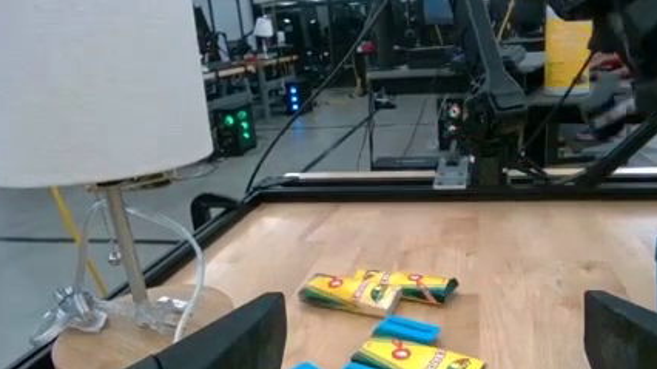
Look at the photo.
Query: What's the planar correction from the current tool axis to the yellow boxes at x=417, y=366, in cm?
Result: right by 1.4 centimeters and down by 17.5 centimeters
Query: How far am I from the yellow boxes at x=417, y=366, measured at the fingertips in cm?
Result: about 28.1 centimeters
